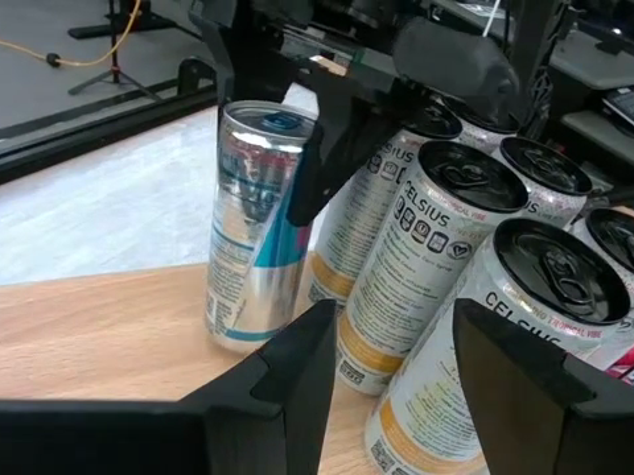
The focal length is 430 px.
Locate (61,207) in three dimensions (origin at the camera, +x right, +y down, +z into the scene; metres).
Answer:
(-0.217, -0.025, 0.383)

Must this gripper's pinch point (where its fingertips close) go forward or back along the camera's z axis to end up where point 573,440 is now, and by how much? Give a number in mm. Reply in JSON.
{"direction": "back", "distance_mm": 54}

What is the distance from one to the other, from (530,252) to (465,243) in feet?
0.102

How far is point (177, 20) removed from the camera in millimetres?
3005

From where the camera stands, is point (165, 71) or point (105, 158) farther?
point (165, 71)

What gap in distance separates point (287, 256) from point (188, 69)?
488mm

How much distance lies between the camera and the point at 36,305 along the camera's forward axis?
25.5cm

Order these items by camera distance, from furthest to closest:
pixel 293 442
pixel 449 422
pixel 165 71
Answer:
pixel 165 71, pixel 449 422, pixel 293 442

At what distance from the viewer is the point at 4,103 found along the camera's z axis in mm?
1870

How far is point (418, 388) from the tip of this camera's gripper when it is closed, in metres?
0.098

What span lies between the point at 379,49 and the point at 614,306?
13.4 cm

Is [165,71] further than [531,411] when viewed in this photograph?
Yes

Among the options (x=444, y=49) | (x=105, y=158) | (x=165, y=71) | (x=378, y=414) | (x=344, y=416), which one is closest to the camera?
(x=444, y=49)

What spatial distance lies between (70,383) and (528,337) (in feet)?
0.752

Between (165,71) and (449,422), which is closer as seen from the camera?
(449,422)

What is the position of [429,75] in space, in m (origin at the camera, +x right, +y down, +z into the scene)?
(0.039, -0.055, 0.144)

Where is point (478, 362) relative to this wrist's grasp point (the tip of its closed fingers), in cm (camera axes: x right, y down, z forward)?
(1.4, 0.6, -2.3)

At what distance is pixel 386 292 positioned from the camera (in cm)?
21.2

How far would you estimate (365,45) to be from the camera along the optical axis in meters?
0.181

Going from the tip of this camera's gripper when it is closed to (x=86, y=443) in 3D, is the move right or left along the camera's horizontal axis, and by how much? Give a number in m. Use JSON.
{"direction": "left", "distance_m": 0.039}

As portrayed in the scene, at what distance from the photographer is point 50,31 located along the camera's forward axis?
2.446 metres

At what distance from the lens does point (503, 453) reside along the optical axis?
0.075 m

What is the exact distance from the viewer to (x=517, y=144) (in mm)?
226

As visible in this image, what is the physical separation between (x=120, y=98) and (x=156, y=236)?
6.621 feet

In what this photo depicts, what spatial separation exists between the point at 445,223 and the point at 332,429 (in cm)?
13.7

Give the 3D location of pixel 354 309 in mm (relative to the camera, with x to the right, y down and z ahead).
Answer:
(22, 40, 239)

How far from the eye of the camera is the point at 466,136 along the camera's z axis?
23.3 cm
